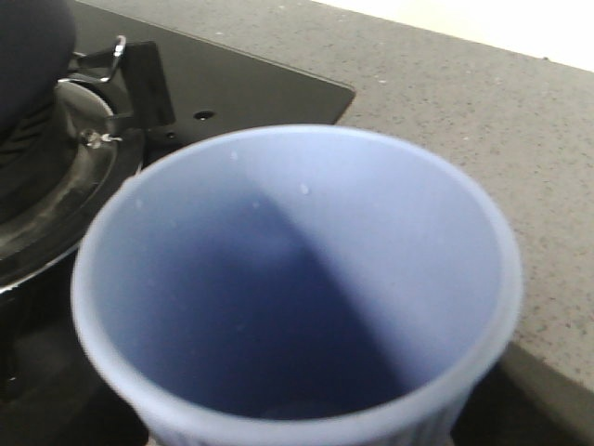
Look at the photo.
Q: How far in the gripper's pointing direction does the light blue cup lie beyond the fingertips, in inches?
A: ~0.8 inches
